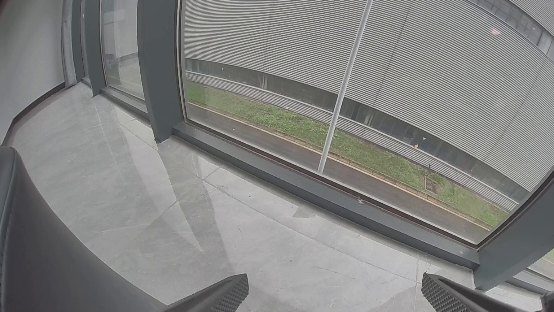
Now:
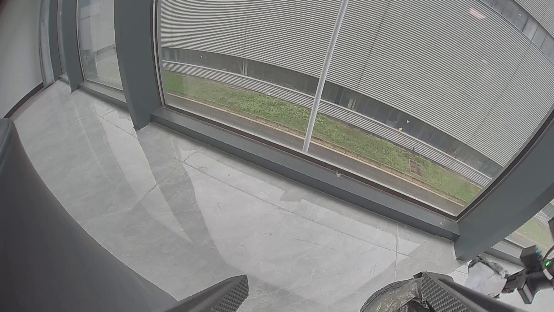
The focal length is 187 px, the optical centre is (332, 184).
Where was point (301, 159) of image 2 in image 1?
[321, 183]
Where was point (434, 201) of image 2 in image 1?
[455, 229]
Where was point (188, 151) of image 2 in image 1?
[209, 169]
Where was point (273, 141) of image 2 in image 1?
[294, 163]
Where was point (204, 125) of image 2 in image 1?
[225, 143]
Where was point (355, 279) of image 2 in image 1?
[374, 309]
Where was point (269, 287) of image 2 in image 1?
out of view
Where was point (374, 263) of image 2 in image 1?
[393, 293]
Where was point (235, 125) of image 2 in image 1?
[257, 145]
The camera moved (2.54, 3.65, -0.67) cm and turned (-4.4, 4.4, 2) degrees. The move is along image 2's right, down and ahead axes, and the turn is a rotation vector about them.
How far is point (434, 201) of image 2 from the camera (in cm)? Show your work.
Same point in image 1: (455, 229)
Lens distortion: too large to triangulate
Depth ~ 64.7 cm
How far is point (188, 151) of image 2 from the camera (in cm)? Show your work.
Same point in image 1: (209, 169)
Lens distortion: too large to triangulate
Depth ~ 57.8 cm
